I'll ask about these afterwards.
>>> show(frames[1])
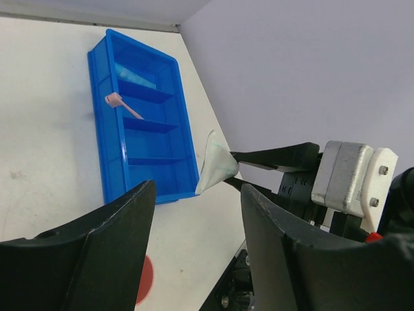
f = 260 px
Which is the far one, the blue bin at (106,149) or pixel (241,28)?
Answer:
Pixel (241,28).
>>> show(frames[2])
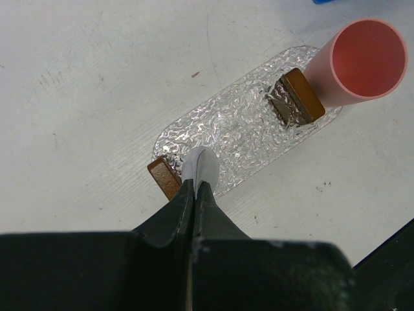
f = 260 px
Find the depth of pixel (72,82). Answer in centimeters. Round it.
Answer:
33 centimetres.
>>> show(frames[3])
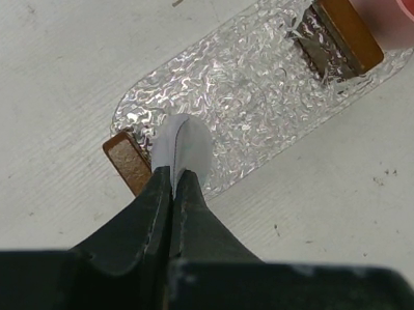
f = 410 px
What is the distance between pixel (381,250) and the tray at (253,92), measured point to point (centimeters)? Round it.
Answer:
18 centimetres.
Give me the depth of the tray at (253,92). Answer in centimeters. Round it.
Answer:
35 centimetres.
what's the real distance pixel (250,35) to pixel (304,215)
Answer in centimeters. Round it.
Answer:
16 centimetres.
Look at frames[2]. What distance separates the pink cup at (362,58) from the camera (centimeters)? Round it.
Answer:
29 centimetres.
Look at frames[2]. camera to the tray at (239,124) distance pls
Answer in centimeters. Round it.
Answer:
34 centimetres.
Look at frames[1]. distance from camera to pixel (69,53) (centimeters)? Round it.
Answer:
51 centimetres.
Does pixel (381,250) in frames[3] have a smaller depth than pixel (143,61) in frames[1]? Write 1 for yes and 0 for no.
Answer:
1
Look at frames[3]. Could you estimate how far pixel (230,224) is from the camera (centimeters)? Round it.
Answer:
35 centimetres.
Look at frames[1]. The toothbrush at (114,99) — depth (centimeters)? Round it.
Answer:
44 centimetres.
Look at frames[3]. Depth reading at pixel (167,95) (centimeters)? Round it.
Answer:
34 centimetres.
